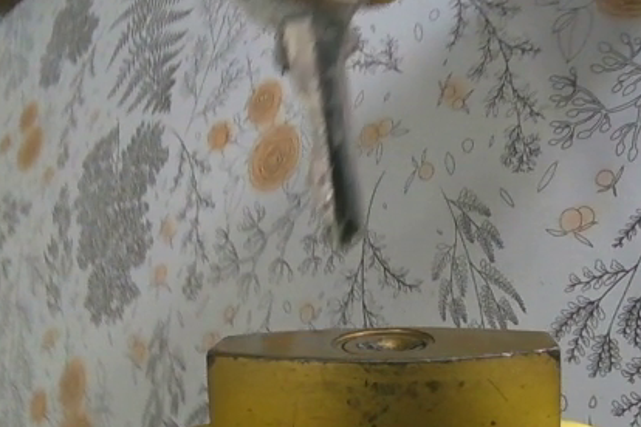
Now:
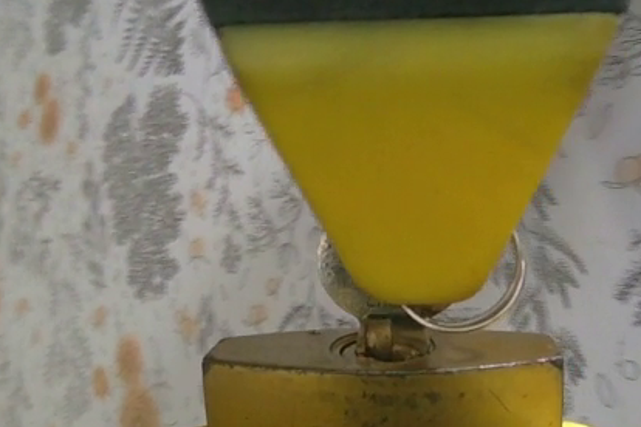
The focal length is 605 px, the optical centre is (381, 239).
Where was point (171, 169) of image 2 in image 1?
[144, 199]
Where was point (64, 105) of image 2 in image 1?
[48, 134]
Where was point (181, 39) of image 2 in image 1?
[173, 81]
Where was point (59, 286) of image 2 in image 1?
[12, 308]
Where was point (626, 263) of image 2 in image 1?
[563, 304]
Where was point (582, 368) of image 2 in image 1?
hidden
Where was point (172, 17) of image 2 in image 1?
[167, 61]
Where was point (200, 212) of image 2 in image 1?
[168, 241]
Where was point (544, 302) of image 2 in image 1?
hidden
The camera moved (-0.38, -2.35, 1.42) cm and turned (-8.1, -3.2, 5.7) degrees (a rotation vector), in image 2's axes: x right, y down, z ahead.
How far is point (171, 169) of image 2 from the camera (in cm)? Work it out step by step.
In image 1: (144, 199)
Lens distortion: small
Without the rotation = (144, 199) rotated by (8.1, 3.2, -5.7) degrees = (172, 136)
Disparity in y = 136 - 169 = -33 px
Pixels from centre = 136 - 239 = -103 px
Depth = (focal length * move down - pixels from centre * move ahead) / disparity = (605 * (-2.35) - (-103) * 1.42) / (-33) = (-1421.75 - (-146.26)) / (-33) = -1275.49 / (-33) = 38.7 cm
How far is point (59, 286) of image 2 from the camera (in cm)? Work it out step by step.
In image 1: (12, 308)
Lens distortion: small
Without the rotation = (12, 308) rotated by (8.1, 3.2, -5.7) degrees = (64, 255)
Disparity in y = 255 - 286 = -31 px
Pixels from centre = 255 - 239 = 16 px
Depth = (focal length * move down - pixels from centre * move ahead) / disparity = (605 * (-2.35) - 16 * 1.42) / (-31) = (-1421.75 - 22.72) / (-31) = -1444.47 / (-31) = 46.6 cm
